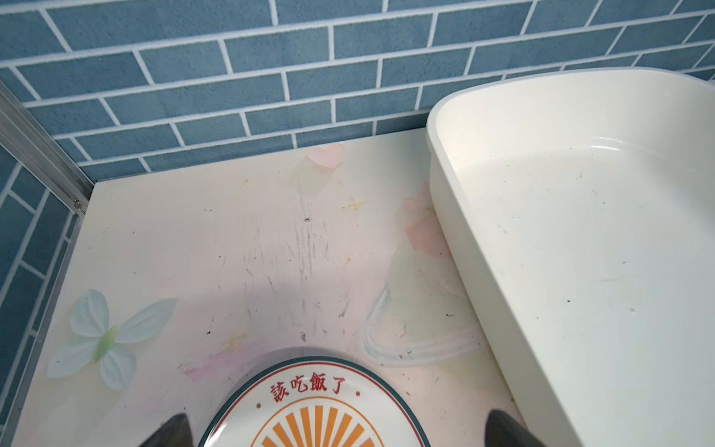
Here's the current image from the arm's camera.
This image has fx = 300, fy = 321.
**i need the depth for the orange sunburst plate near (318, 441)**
22.1 centimeters.

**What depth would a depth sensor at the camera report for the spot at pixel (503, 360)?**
23.3 centimeters.

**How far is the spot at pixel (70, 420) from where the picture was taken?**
22.4 centimeters.

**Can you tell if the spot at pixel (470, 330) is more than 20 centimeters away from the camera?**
Yep.

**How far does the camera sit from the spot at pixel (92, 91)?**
34.0 centimeters.

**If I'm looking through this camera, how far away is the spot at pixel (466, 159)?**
39.0 centimeters.

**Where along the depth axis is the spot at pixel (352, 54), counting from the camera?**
39.1 centimeters.

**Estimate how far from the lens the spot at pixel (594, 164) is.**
40.4 centimeters.

